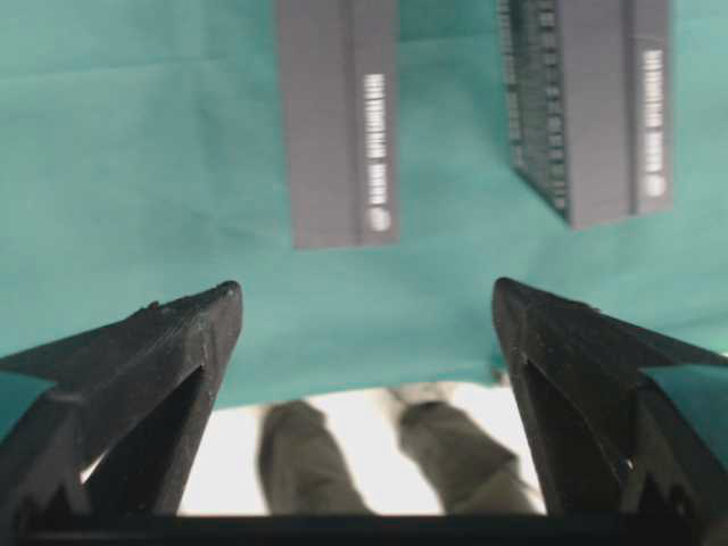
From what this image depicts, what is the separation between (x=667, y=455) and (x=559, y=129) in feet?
0.953

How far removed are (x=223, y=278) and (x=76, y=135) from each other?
120 mm

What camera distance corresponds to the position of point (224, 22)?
39.1cm

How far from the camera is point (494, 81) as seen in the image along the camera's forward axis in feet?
1.397

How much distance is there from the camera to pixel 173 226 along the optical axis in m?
0.436

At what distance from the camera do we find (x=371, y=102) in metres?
0.323

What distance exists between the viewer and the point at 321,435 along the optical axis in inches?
45.90

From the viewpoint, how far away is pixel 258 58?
402mm

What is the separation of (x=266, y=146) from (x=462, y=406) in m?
0.977

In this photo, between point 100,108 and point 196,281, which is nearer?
point 100,108

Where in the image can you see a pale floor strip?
(353, 449)

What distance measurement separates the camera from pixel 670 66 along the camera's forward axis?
34.9cm

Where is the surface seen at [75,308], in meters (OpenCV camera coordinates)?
(-0.173, 0.026, 0.449)

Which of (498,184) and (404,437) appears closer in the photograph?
(498,184)

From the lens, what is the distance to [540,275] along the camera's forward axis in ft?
1.585

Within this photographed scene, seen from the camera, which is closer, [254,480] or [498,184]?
[498,184]

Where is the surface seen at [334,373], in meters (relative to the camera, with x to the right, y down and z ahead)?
(-0.013, 0.072, 0.493)

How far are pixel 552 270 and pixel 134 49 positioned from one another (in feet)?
0.961
